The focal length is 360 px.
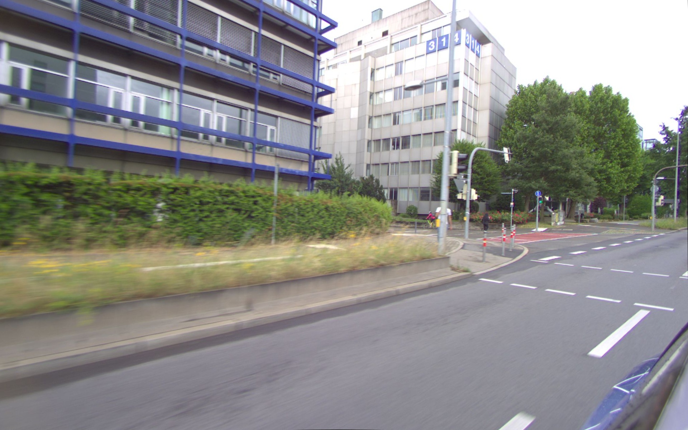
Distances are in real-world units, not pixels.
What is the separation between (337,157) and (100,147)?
41.3m

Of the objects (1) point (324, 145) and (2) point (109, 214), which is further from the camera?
(1) point (324, 145)

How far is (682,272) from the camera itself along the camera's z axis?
358 inches

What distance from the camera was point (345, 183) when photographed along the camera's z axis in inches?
1850

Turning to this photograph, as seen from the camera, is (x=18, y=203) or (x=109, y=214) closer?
(x=18, y=203)

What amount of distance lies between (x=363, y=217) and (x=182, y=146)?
8757mm

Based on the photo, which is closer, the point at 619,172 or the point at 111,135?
the point at 111,135

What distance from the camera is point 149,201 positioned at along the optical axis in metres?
10.0

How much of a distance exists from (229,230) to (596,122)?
4458 cm

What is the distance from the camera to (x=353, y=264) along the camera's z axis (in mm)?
6770

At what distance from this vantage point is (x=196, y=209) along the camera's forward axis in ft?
37.0

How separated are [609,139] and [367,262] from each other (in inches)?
1844

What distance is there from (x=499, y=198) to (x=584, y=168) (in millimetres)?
10983

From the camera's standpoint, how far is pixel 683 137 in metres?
41.0

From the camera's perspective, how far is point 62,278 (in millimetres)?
3879

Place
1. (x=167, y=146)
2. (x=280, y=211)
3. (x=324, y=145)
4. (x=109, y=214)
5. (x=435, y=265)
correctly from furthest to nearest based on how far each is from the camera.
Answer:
(x=324, y=145) → (x=167, y=146) → (x=280, y=211) → (x=109, y=214) → (x=435, y=265)

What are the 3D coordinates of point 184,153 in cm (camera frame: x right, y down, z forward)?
(-660, -234, 1511)

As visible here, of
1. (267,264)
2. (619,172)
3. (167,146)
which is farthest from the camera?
(619,172)

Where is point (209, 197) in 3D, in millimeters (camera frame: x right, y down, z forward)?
(-4126, -416, 11276)

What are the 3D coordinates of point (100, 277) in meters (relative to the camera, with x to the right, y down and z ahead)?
(-3.14, 0.84, 4.68)

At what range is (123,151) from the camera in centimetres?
1421

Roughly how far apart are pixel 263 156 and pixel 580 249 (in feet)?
49.2

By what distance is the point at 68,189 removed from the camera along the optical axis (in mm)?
9224
